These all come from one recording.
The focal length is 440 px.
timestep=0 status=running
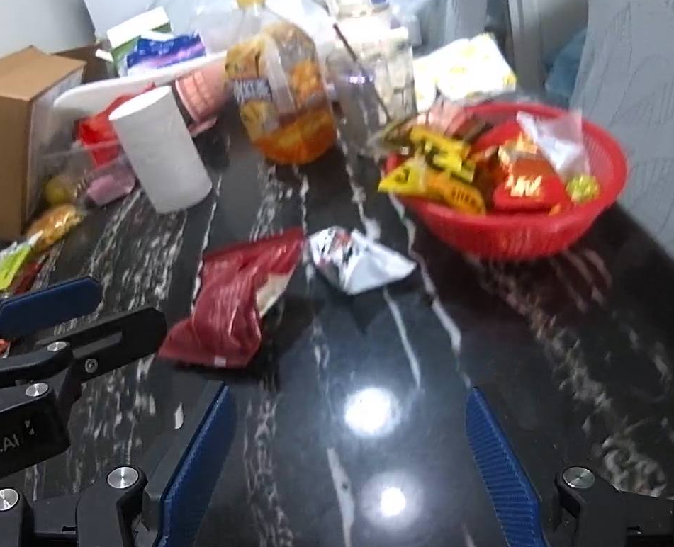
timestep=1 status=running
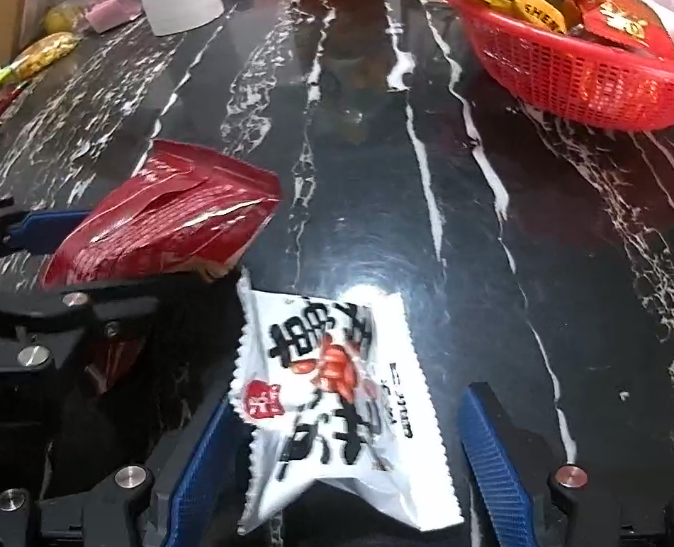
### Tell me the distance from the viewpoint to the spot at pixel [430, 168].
7.3 in

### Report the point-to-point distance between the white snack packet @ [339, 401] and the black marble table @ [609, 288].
4.3 in

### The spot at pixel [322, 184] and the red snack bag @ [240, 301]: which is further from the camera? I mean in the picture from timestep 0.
the spot at pixel [322, 184]

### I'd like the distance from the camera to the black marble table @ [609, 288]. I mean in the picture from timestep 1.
5.4 in

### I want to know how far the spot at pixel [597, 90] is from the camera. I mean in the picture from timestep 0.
21.0 in

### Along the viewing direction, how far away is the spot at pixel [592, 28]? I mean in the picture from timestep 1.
5.4 in

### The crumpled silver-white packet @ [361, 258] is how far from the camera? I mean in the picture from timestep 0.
11.1 in

